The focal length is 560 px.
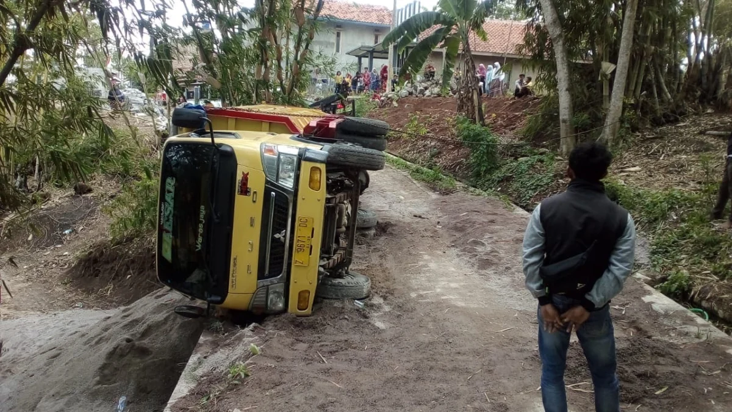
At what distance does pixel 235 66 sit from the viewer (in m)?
8.35

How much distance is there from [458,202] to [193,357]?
663 centimetres

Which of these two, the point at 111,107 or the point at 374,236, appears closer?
the point at 374,236

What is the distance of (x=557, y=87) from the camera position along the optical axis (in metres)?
12.2

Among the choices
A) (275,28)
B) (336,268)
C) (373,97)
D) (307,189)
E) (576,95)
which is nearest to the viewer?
(307,189)

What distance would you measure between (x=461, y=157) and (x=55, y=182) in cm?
947

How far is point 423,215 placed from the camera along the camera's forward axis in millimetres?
9594

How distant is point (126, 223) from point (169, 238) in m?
5.70

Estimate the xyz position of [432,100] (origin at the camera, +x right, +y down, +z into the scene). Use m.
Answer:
(2.45, -3.87, 20.59)

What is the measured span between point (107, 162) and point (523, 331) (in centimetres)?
584

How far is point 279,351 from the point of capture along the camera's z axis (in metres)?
4.45

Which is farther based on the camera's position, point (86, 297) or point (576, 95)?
point (576, 95)

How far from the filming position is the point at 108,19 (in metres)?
5.01

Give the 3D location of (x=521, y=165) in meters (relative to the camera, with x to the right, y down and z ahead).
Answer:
(3.14, -0.81, 11.35)

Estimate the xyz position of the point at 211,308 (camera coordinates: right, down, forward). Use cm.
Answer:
(-156, 104, 569)

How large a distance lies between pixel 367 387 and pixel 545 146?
9.50 meters

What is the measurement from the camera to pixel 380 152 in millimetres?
5926

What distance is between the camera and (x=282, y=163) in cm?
487

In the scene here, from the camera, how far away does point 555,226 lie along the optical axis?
120 inches

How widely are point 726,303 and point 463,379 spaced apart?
2972mm

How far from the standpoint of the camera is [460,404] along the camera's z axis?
12.5 feet

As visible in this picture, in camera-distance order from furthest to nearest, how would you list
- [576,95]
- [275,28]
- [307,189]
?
[576,95] > [275,28] > [307,189]

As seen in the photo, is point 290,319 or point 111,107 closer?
point 290,319
